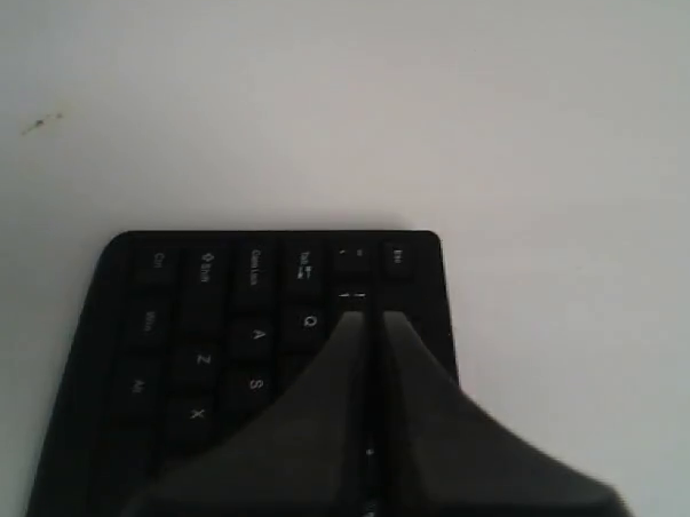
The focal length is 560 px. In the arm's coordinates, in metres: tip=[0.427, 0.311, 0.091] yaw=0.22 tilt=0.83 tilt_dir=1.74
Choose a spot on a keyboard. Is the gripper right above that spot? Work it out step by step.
Keyboard: pixel (207, 318)
Spot straight below the gripper: (346, 441)
Offset right in the picture ≈ -0.053 m
Offset up in the picture ≈ 0.041 m
Picture right, in the arm's axes = (cos(yaw), sin(yaw)) = (cos(0.22), sin(0.22)) = (0.976, 0.218)
Picture up, in the arm's axes = (-sin(yaw), cos(yaw)) = (-0.218, 0.976)
Move = offset right × picture right + offset up × picture up = -0.053 × (0.976, 0.218) + 0.041 × (-0.218, 0.976) = (-0.061, 0.028) m
Goal = tip + move = (0.427, 0.311) + (-0.061, 0.028) = (0.366, 0.339) m
Distance to move = √((-0.061)² + 0.028²) = 0.067 m
Lined up (within 0.02 m)? 0.067 ≥ 0.02, so no
